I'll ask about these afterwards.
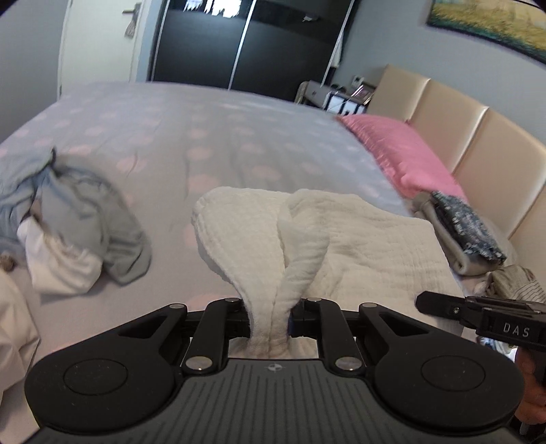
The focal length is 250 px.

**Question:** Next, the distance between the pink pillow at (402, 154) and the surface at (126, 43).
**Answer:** approx 2.30 meters

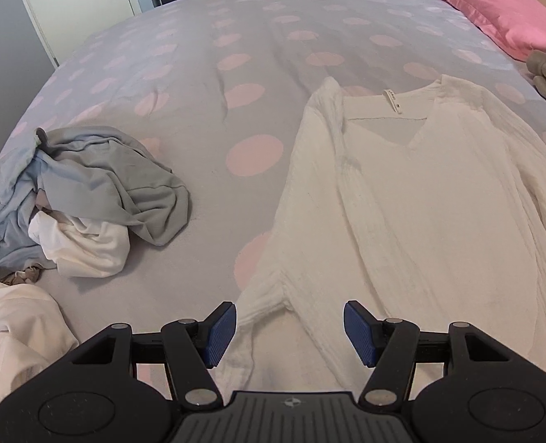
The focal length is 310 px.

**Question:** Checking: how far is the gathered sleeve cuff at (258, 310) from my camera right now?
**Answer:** The gathered sleeve cuff at (258, 310) sits about 0.25 meters away.

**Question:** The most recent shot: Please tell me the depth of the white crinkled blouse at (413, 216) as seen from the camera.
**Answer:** It's roughly 0.29 meters from the lens.

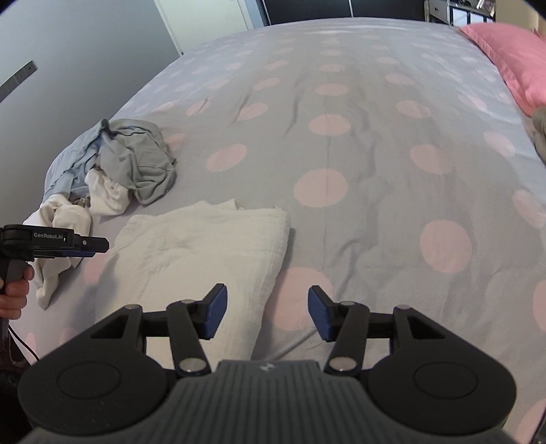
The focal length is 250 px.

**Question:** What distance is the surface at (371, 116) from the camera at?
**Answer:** Approximately 0.40 meters.

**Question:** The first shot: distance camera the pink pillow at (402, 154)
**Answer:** It's 0.94 meters away.

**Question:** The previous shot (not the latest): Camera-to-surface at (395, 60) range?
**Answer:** Approximately 0.49 meters.

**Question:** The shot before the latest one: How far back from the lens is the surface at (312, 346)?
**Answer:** The camera is 0.23 meters from the surface at (312, 346).

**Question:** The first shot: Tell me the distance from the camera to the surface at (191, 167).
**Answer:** Its depth is about 0.54 meters.

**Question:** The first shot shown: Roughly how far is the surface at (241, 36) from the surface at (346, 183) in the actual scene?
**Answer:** My estimate is 1.98 meters.

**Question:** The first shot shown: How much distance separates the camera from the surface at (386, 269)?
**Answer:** It's roughly 0.18 meters from the lens.

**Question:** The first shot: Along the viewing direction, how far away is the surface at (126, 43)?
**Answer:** About 1.49 meters from the camera.

